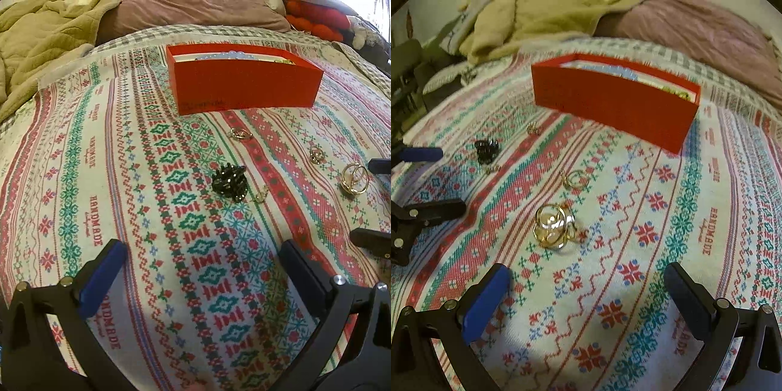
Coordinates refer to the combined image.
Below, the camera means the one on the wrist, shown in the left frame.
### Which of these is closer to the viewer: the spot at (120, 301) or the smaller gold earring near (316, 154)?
The spot at (120, 301) sits closer.

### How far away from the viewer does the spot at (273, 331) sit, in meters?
Looks like 0.073 m.

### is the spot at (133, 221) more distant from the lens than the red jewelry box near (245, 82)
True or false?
False.

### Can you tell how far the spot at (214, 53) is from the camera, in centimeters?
Maybe 19.1 cm.

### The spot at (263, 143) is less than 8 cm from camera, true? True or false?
False.

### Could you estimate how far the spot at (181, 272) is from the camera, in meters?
Approximately 0.095 m.

